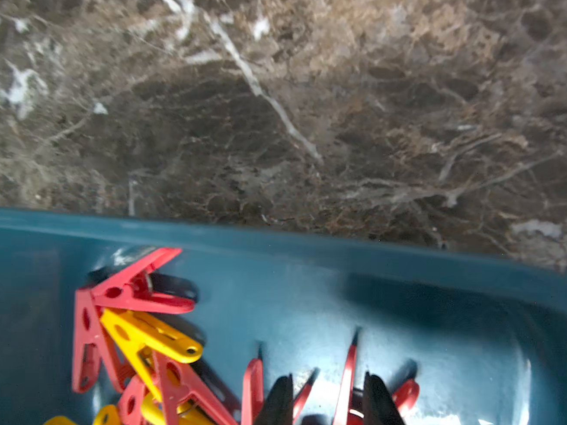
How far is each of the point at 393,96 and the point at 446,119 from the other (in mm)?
22

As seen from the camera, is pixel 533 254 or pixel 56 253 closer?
pixel 533 254

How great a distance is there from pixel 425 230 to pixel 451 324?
0.04 metres

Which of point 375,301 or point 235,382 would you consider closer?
point 375,301

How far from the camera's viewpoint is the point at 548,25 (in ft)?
0.30

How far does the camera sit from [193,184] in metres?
0.15

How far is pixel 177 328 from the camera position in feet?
0.53

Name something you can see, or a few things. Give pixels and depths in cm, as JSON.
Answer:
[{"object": "red clothespin", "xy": [347, 381], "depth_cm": 12.0}]

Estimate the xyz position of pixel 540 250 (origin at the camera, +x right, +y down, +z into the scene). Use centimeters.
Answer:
(9.5, 1.3, 9.4)

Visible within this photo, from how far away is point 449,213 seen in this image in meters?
0.11

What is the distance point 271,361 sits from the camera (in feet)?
0.46

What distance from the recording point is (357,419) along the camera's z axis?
118 mm

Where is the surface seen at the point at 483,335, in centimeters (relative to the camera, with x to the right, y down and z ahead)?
(7.6, 4.4, 10.0)

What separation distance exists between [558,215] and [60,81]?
0.829ft

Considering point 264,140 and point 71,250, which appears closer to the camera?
point 264,140

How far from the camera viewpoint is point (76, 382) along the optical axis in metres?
0.17

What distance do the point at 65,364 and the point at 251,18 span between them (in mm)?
193

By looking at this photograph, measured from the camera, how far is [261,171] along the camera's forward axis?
0.457ft
